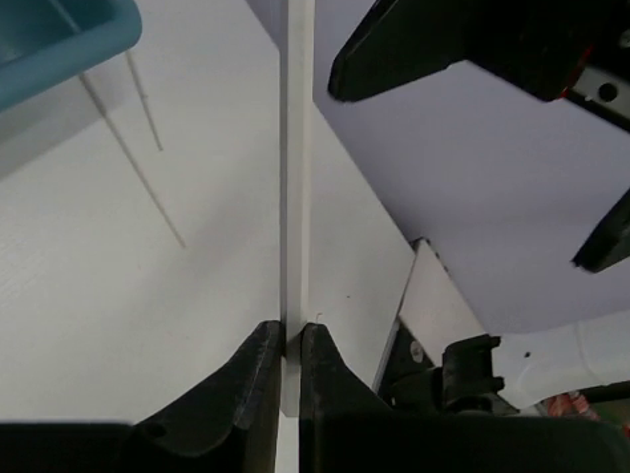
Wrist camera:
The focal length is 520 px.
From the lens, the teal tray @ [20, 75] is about 284 mm away.
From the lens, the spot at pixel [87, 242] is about 382 mm away.
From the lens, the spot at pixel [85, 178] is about 401 mm away.
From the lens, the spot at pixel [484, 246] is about 805 mm away.
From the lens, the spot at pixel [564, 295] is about 806 mm away.
